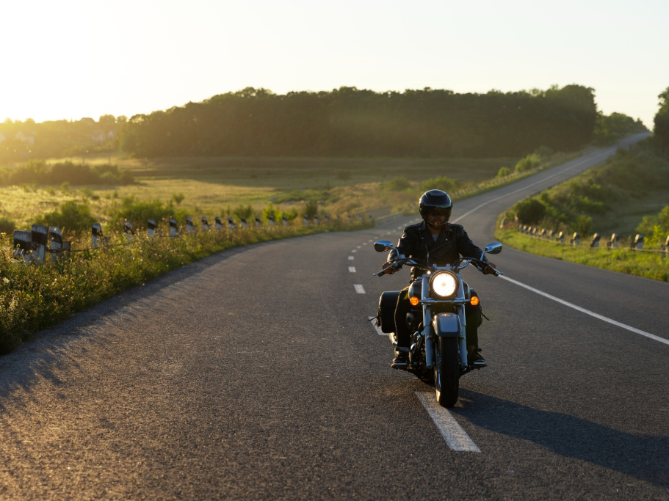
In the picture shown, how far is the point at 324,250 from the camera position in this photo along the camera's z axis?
2427 centimetres

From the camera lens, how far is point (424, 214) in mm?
5909

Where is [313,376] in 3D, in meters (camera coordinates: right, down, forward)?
(-0.18, 1.13, 6.32)

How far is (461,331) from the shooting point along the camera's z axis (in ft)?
17.4

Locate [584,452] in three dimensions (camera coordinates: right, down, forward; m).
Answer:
(1.57, 1.27, 4.43)

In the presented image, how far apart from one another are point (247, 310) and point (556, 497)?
23.0 ft

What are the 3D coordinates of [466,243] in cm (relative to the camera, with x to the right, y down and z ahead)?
(113, -6, 606)

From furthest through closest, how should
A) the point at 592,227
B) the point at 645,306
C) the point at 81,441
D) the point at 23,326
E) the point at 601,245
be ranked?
the point at 592,227
the point at 601,245
the point at 645,306
the point at 23,326
the point at 81,441

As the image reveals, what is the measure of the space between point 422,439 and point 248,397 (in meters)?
1.56

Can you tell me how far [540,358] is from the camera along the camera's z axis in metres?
7.30

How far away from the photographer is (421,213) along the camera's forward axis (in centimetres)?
589

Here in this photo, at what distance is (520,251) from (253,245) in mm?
12248

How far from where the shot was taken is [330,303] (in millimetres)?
11212

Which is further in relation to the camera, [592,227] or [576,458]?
[592,227]

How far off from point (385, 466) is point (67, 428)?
2.17 meters

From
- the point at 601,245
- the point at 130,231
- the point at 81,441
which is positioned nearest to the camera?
the point at 81,441

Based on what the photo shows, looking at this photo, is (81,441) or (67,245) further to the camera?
(67,245)

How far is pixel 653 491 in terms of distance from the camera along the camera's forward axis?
12.5 feet

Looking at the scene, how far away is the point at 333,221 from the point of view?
49689mm

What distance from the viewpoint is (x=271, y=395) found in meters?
5.63

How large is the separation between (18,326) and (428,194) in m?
4.90

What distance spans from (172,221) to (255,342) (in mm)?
15237

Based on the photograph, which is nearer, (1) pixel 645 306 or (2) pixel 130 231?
(1) pixel 645 306
